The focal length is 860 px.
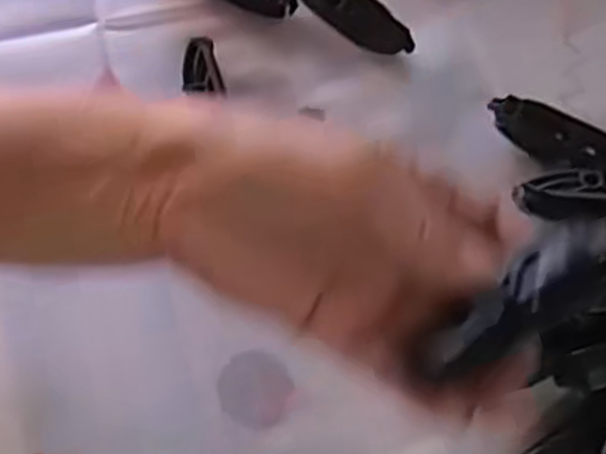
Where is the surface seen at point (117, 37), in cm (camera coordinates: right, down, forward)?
(-9.2, -9.4, 41.7)

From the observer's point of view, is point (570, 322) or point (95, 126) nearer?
point (95, 126)

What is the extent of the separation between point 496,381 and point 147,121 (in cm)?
14.0

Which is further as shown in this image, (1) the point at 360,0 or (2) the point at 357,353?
(1) the point at 360,0

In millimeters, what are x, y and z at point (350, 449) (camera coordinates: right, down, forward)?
(19, 89, 353)

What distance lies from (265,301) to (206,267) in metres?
0.024

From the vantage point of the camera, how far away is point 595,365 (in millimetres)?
351

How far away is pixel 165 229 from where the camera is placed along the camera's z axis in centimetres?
28.2

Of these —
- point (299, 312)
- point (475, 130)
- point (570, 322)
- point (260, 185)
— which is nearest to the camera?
point (260, 185)

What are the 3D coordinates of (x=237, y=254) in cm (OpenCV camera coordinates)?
(-2.2, 0.9, 28.5)

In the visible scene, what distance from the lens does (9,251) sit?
0.293 m

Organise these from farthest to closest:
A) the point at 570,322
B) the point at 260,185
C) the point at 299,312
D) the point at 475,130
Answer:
1. the point at 475,130
2. the point at 570,322
3. the point at 299,312
4. the point at 260,185

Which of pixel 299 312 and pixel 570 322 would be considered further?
pixel 570 322

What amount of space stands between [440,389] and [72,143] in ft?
0.471

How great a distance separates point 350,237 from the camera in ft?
0.931

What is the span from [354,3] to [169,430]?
0.221 metres

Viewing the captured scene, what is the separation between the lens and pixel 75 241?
0.955ft

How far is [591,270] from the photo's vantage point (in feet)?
1.210

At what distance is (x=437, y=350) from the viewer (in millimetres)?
279

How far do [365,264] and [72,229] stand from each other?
3.90 inches

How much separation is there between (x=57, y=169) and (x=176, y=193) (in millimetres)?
42

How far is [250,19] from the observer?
1.390 ft

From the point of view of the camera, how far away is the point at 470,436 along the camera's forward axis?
1.174ft
